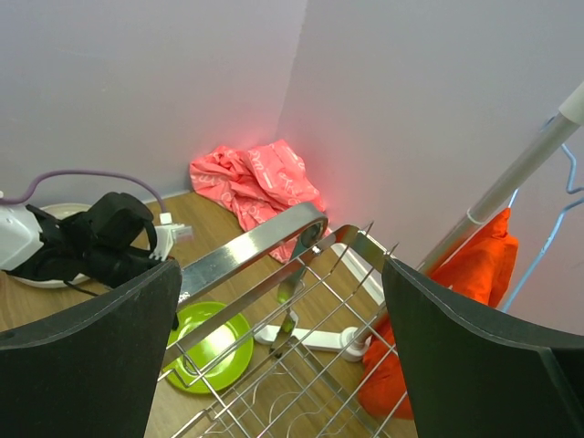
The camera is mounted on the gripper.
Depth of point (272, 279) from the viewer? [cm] Roughly 30.7 centimeters.
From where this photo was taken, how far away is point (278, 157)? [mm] Roughly 782 millimeters.
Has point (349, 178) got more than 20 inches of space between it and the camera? Yes.
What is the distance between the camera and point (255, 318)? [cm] Roughly 66.4 centimeters.
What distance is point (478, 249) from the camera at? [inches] Roughly 16.7 inches.
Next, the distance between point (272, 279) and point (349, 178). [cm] Roughly 51.2 centimeters.
